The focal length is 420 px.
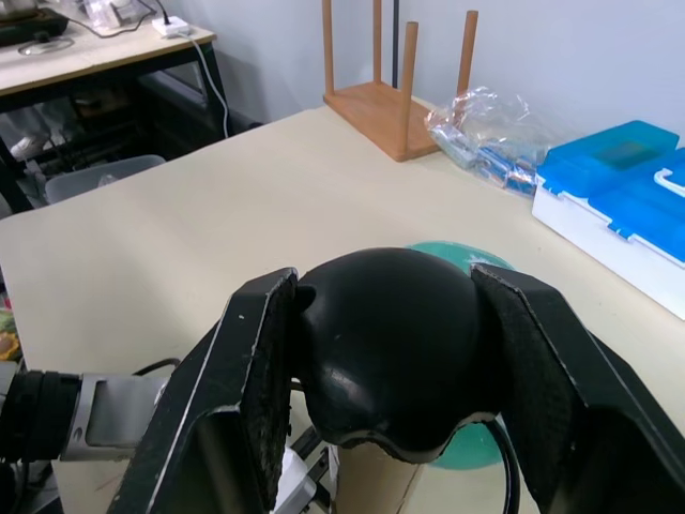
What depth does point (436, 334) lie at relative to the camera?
0.075 metres

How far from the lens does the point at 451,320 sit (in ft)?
0.256

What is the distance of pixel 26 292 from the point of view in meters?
0.518

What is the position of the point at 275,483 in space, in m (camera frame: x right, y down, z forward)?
(-0.012, 0.039, 0.070)

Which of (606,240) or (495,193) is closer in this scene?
(606,240)

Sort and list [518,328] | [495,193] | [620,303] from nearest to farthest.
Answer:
[518,328]
[620,303]
[495,193]

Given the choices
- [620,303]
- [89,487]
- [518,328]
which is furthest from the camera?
[620,303]

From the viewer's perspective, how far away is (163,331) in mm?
461

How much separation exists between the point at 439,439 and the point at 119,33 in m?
1.726

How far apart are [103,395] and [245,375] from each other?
0.299 m

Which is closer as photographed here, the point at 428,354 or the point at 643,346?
the point at 428,354

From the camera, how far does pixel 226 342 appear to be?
0.065 meters

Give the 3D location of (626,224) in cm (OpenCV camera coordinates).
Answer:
(31.1, -3.2, 45.1)

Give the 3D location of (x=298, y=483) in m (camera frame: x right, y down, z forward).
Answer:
(-0.028, 0.139, 0.248)

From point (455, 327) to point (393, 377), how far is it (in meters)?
0.015

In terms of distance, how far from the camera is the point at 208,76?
1.408 meters

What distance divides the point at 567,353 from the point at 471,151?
64.4 centimetres

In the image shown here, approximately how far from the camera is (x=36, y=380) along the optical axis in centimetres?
28.1

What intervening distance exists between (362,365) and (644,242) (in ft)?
1.589

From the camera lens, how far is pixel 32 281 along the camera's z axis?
0.532m

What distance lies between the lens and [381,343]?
0.074 meters

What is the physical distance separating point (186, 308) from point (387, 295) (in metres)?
0.450

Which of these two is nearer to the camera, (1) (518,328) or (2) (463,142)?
(1) (518,328)
